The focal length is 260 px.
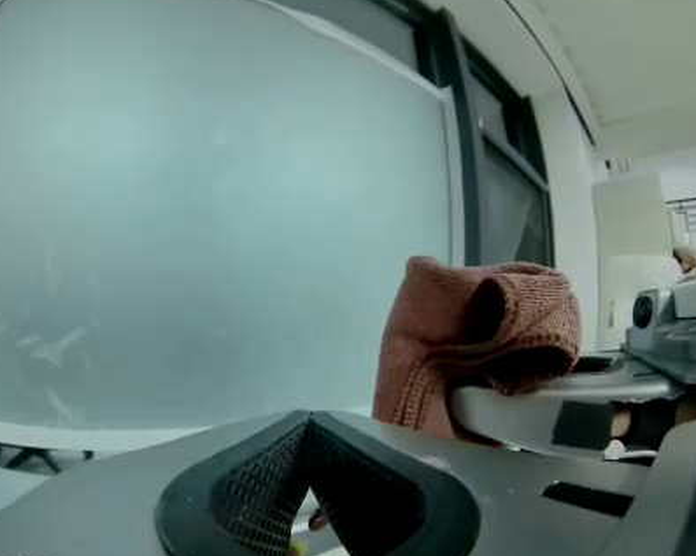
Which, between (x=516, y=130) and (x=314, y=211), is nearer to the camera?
(x=314, y=211)

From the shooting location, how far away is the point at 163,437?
42.4 centimetres

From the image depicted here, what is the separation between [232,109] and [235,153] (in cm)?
11.9

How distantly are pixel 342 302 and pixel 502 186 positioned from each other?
1034 millimetres

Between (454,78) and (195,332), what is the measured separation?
1343 millimetres

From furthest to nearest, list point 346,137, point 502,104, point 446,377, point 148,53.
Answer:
point 502,104, point 346,137, point 148,53, point 446,377

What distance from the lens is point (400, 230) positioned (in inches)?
31.95

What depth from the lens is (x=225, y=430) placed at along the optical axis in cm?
8.2

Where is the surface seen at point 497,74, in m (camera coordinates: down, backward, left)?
(-1.264, -1.372, -0.985)

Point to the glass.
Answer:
(158, 206)

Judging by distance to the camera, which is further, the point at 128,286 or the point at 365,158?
the point at 365,158

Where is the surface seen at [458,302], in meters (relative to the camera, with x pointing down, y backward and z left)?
(0.011, -0.119, -0.050)

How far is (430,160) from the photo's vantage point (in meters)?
0.92

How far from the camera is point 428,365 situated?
12.6 cm

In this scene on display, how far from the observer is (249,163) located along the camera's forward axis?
55.2 centimetres

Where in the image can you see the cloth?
(475, 335)

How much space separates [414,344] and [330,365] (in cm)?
56.5

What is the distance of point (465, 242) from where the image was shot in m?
0.92

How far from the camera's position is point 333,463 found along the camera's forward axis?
0.08 metres
